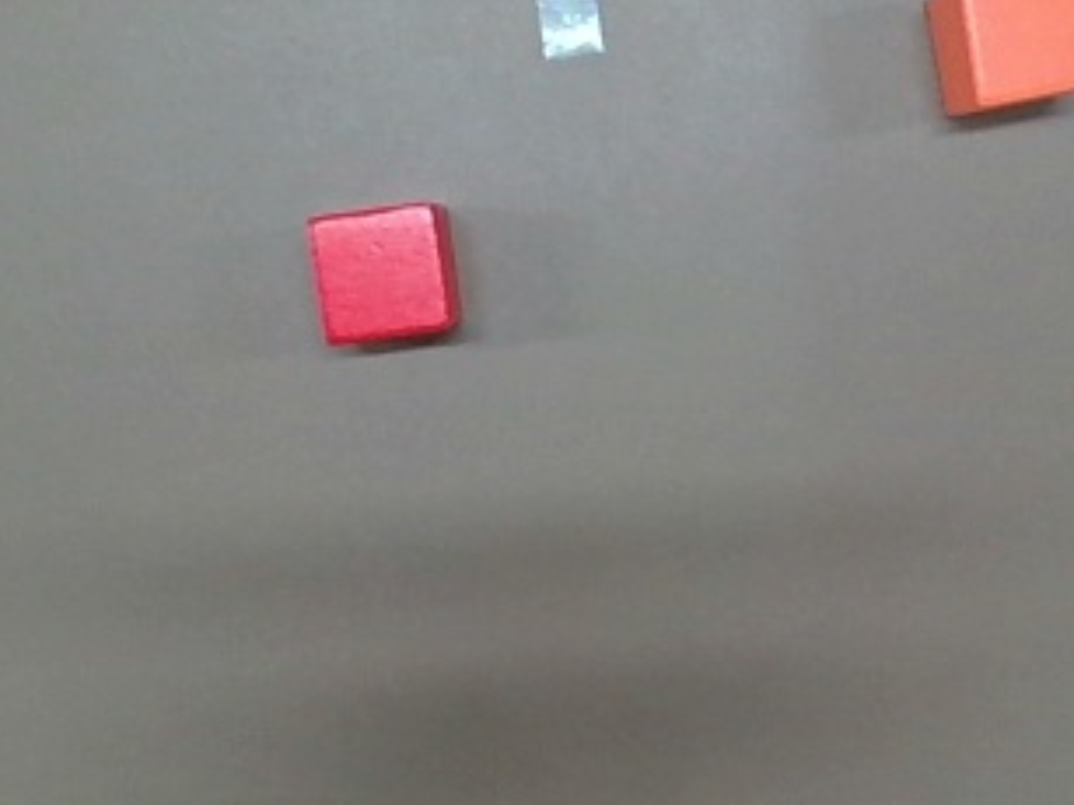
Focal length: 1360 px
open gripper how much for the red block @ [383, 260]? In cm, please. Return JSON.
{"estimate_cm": 5.2}
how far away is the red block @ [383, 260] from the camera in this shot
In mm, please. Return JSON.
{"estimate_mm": 519}
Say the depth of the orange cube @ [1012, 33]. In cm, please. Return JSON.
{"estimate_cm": 51.5}
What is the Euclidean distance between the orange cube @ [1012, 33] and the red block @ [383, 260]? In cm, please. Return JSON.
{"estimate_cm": 25.5}
